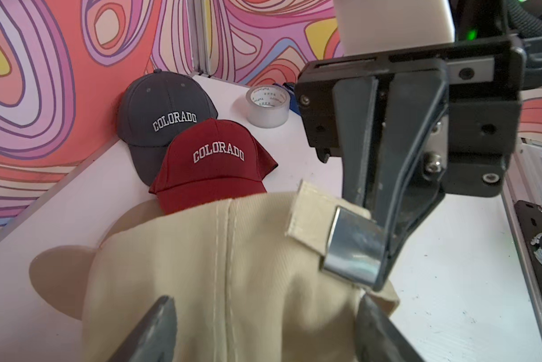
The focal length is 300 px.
If a reach ended at the grey cap at (166,102) instead of the tape roll, which way must the arm go to fix it, left or right?

Right

If someone looks at a mirrored copy of this photo, which side, left or right, should they search for the grey cap at (166,102)?

Right

